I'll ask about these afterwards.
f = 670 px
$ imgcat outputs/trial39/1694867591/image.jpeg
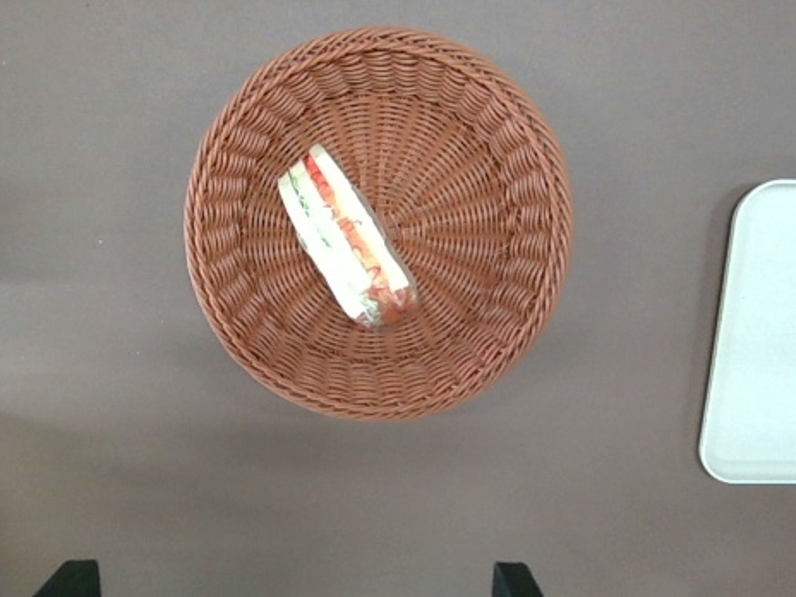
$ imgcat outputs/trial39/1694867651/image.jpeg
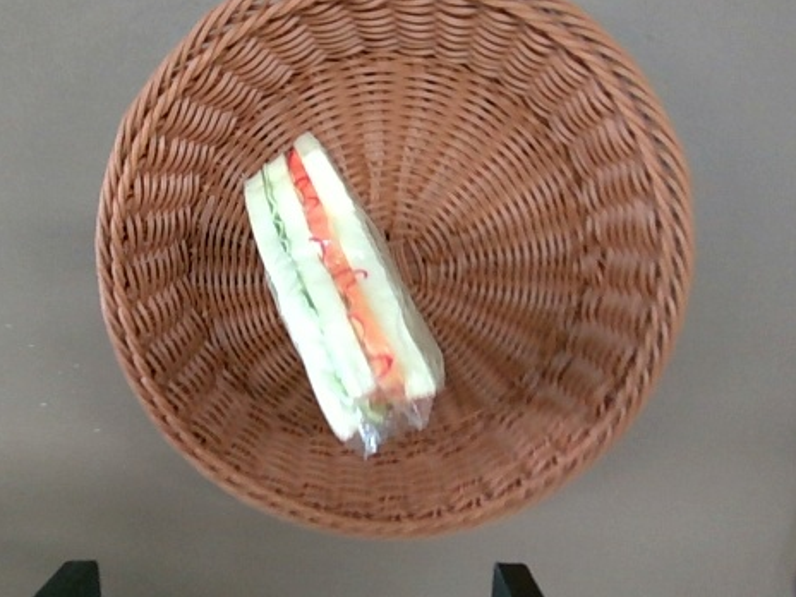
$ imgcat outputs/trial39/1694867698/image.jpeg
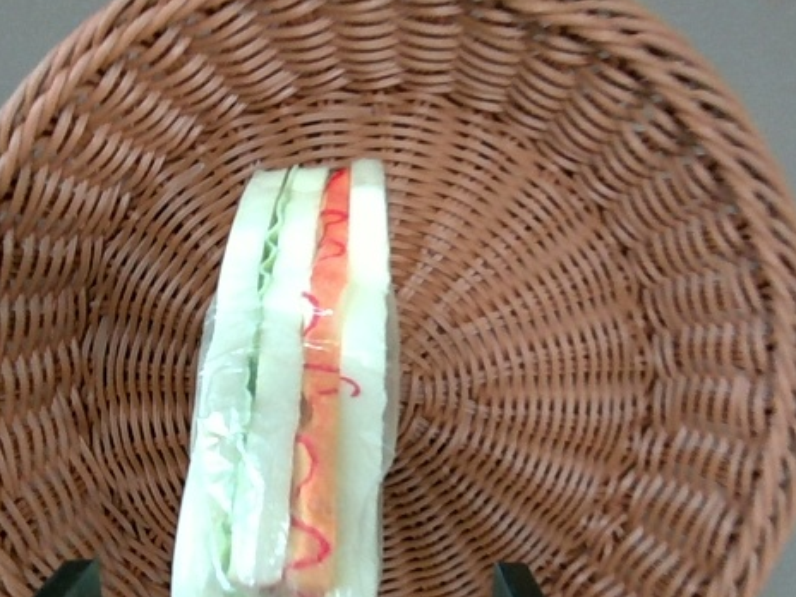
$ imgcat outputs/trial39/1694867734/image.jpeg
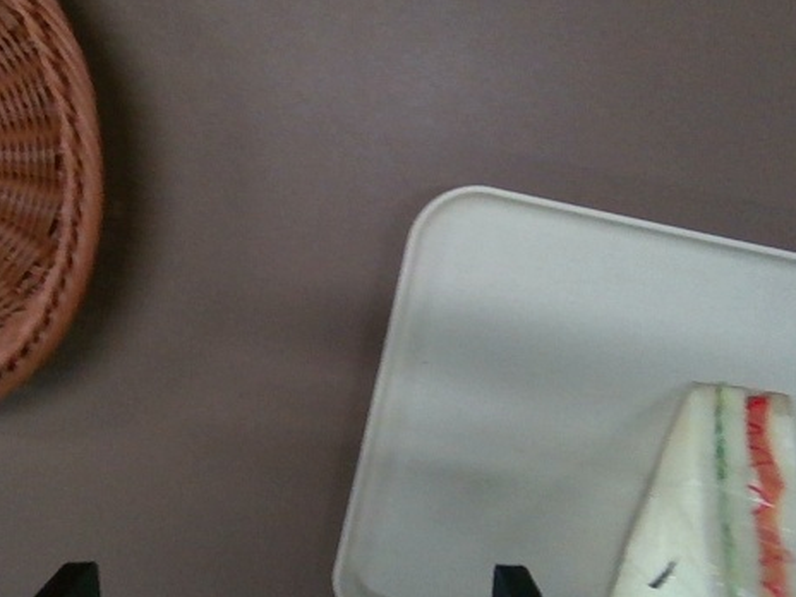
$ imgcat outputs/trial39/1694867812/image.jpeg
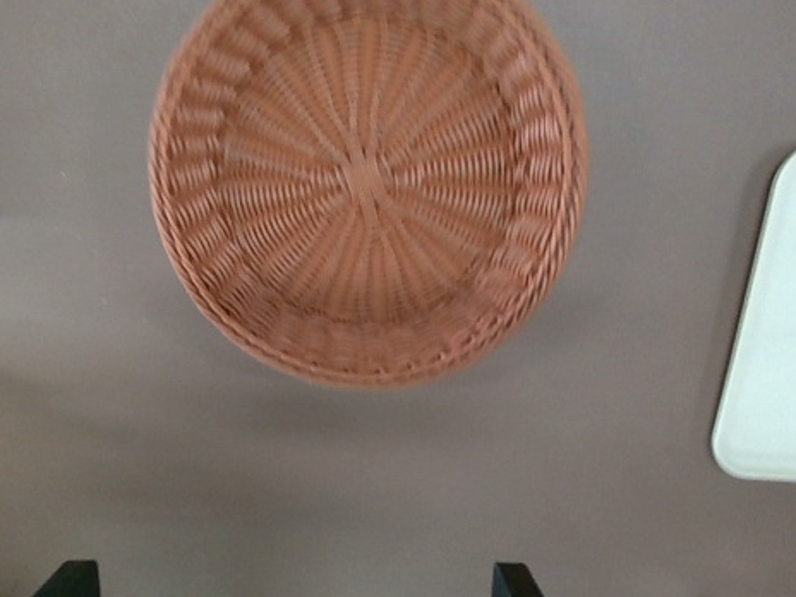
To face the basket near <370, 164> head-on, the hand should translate 2.8 centimeters right and 13.9 centimeters up.
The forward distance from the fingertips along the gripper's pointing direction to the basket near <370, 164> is 34.9 centimeters.
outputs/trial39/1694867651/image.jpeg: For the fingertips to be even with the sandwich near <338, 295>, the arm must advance 13.7 centimeters.
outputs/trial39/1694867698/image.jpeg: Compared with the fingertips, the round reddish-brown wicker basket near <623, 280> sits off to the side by 11.6 centimeters right.
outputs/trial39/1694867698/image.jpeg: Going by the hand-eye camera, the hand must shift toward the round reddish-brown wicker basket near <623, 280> up.
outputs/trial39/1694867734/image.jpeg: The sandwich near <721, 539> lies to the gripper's right.
